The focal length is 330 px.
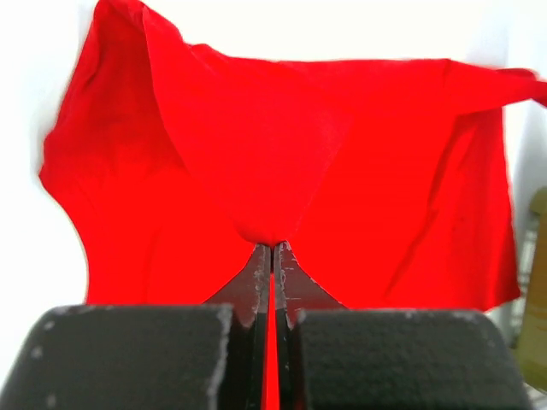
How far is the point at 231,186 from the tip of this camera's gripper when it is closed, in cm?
4.0

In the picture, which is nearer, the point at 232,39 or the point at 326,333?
the point at 326,333

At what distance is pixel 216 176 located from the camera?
174 mm

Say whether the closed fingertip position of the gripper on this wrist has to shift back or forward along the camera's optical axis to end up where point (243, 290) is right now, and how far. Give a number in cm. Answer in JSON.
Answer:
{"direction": "back", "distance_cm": 6.0}

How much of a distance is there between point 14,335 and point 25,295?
0.031m

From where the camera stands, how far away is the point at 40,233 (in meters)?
0.258

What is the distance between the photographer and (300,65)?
1.115 feet

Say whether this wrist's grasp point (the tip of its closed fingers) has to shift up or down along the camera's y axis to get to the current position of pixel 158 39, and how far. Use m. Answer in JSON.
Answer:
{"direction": "up", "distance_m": 0.136}

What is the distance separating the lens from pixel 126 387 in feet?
0.098

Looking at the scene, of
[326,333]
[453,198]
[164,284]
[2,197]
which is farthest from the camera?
[453,198]

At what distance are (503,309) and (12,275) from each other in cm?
66.7

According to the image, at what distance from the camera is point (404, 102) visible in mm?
399

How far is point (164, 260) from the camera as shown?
0.974 feet

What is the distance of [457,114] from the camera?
0.452 meters

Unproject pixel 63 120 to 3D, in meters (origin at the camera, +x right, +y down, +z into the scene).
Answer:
(-0.164, -0.068, 0.255)

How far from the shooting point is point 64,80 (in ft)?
0.840

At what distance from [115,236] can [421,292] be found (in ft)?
1.279

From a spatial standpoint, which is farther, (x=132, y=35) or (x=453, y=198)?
(x=453, y=198)

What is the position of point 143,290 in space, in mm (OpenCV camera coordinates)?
(-117, 73, 292)

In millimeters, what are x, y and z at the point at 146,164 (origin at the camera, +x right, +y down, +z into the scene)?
(-110, -37, 281)

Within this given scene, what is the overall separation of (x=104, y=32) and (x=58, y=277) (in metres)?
0.200

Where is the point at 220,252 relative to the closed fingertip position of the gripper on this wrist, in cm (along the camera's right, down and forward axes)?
(-5.1, 2.5, 16.7)

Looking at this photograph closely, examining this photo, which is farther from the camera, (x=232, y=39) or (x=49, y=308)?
(x=232, y=39)

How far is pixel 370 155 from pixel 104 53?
0.941 ft

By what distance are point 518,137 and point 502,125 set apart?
54mm

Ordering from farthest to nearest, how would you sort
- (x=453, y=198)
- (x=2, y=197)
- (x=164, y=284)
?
(x=453, y=198) → (x=164, y=284) → (x=2, y=197)

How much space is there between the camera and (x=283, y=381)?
6.6cm
